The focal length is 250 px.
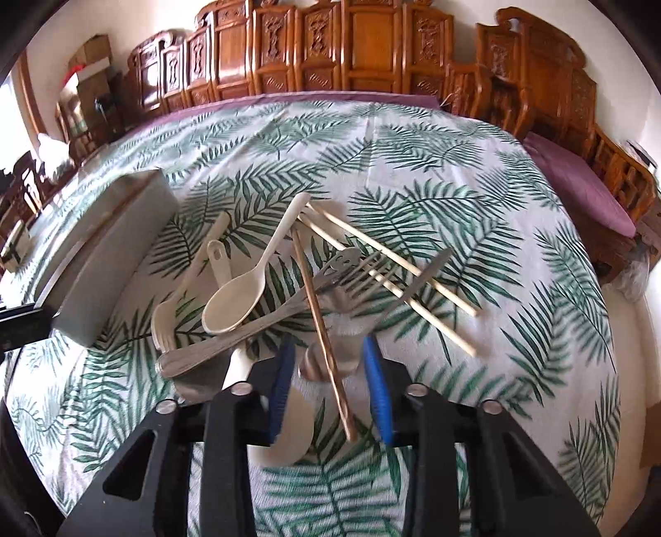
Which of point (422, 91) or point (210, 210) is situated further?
point (422, 91)

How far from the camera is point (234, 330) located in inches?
5.94

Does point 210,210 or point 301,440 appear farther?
point 210,210

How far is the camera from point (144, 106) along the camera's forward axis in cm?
109.3

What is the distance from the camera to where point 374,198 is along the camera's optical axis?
0.791 feet

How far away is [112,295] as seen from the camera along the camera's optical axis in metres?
0.177

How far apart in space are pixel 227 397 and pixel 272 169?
0.279 metres

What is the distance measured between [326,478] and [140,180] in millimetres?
363

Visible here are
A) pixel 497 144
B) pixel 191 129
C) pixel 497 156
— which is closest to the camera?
pixel 497 156

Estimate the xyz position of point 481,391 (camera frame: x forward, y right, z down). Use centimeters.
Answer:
(13.1, 9.8, 7.2)

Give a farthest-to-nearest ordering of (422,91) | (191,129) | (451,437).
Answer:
(422,91)
(191,129)
(451,437)

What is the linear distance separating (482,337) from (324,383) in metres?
0.113

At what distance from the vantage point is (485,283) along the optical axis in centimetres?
17.7

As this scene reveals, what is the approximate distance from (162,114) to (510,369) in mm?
1922

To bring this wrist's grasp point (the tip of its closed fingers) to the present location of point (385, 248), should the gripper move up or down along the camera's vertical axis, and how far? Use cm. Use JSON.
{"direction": "up", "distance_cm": 6.0}

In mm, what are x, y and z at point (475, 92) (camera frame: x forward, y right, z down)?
(402, 345, -439)

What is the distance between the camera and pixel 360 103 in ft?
1.430

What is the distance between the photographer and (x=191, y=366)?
0.136 meters

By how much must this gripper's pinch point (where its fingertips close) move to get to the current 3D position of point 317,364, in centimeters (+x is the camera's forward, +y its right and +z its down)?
(1.2, -0.8, 1.3)

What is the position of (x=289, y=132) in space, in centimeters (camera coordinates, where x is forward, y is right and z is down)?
(35.6, -6.3, -23.4)

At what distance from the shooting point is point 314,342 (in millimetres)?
157

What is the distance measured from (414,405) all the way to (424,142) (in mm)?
369

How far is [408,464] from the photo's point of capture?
0.111 m

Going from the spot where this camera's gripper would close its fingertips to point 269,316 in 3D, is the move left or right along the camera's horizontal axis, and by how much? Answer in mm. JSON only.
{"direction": "left", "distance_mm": 39}

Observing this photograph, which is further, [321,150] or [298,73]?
[298,73]

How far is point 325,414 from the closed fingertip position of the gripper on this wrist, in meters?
0.042

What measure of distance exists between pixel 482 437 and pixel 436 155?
344mm
